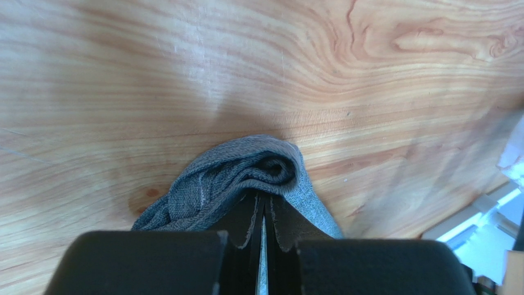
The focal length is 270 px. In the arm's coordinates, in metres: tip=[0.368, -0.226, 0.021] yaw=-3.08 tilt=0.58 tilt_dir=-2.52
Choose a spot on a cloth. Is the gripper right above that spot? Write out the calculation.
Cloth: at (255, 162)
Going straight down, the gripper lands at: (255, 173)
Offset right in the picture: about -0.006 m
Offset up in the picture: about 0.017 m
Picture right, in the arm's axes = (cos(yaw), sin(yaw)) = (cos(-3.08), sin(-3.08)) = (-0.998, -0.062)
Picture up, in the arm's axes = (-sin(yaw), cos(yaw)) = (0.062, -0.998)
Move = offset right * picture right + offset up * picture up = -0.006 * (-0.998, -0.062) + 0.017 * (0.062, -0.998) = (0.007, -0.017) m
Target = tip + move = (0.368, -0.226) + (0.007, -0.017) = (0.375, -0.243) m
Distance to move = sqrt(0.007^2 + (-0.017)^2) = 0.018 m
Lined up (within 0.02 m)? 0.018 < 0.02, so yes
